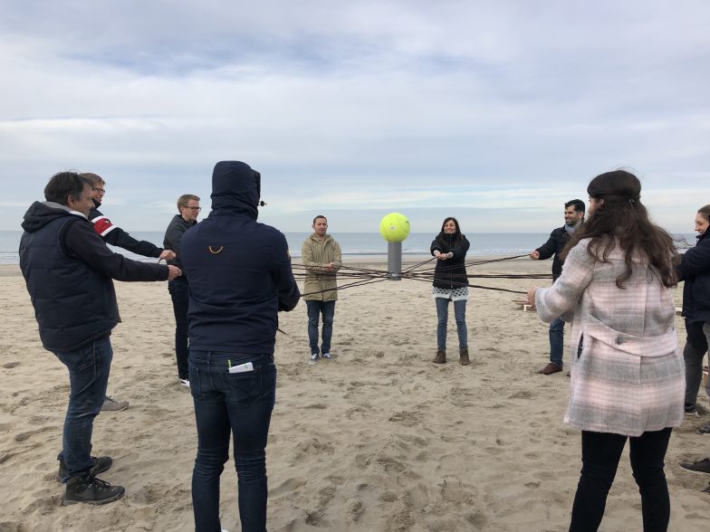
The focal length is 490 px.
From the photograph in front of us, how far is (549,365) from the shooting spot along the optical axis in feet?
17.4

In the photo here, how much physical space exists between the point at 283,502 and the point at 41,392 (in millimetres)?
3080

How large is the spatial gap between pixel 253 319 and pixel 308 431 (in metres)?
1.95

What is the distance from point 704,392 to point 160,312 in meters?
8.36

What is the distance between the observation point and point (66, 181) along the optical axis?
8.92 feet

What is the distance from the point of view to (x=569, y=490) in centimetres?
287

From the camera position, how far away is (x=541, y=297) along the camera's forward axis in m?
2.06

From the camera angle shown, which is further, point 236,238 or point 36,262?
point 36,262

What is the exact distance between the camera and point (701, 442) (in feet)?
11.5

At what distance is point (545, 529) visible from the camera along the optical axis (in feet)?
8.26

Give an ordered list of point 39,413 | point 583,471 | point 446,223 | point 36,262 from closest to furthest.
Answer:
point 583,471 < point 36,262 < point 39,413 < point 446,223

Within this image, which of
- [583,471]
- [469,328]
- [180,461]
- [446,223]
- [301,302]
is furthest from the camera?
[301,302]

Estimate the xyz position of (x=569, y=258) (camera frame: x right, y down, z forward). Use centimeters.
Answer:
(83, -3, 191)

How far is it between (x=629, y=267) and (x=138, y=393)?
4302mm

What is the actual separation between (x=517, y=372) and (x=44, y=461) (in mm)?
4359

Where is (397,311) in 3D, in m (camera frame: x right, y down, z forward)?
(0.79, 0.86, 9.24)

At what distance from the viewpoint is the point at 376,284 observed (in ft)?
46.1

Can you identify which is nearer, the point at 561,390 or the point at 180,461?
the point at 180,461

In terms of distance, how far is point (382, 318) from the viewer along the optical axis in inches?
340

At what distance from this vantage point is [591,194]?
196cm

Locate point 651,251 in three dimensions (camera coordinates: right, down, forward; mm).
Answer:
(1093, -52, 1818)

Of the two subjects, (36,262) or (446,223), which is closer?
(36,262)

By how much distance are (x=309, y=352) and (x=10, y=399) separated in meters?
3.13
